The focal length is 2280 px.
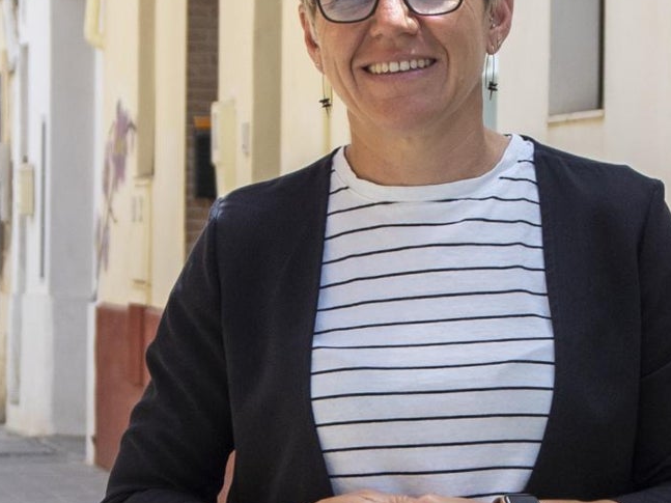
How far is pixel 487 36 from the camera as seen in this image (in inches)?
105

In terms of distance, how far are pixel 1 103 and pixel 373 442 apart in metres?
18.4

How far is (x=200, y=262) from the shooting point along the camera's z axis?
2.69 meters

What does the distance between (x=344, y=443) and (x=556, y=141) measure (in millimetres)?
6145

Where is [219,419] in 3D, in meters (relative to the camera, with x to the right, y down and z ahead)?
(-0.14, 0.20, 2.68)

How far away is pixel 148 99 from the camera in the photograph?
15426mm

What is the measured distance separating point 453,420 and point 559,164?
35 cm

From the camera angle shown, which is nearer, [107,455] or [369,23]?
[369,23]

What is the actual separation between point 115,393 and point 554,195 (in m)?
13.1

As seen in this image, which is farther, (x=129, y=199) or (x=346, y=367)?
(x=129, y=199)

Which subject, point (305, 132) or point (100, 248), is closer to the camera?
point (305, 132)

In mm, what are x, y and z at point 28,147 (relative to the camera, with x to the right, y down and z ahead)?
(-2577, -872, 19267)

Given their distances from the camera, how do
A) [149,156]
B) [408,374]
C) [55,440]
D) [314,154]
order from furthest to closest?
[55,440] > [149,156] > [314,154] > [408,374]

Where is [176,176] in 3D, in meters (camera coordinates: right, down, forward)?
(-0.99, -0.47, 14.32)

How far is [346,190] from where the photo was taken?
8.83ft

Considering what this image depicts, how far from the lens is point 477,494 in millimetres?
2521

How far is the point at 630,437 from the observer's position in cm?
255

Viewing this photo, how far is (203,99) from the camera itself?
14207mm

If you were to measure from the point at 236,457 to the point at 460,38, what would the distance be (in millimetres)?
548

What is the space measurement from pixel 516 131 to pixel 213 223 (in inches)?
250

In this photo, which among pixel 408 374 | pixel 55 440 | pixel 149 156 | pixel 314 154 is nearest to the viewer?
pixel 408 374

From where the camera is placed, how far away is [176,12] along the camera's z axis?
14.5 meters

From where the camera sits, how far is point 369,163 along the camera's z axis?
8.80 ft
